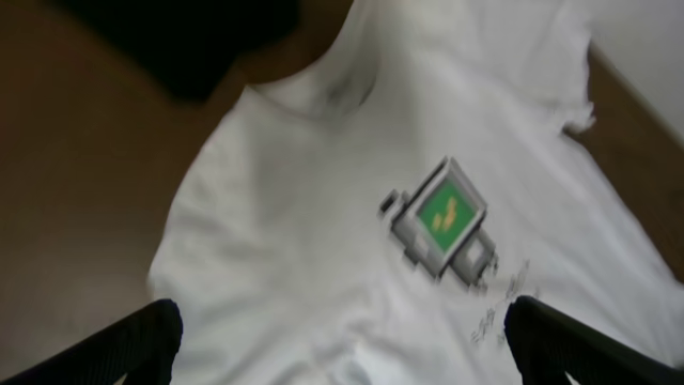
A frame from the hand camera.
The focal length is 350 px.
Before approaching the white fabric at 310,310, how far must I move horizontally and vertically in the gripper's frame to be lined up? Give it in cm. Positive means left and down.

(3.1, 16.0)

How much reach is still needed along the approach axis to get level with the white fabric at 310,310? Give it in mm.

163

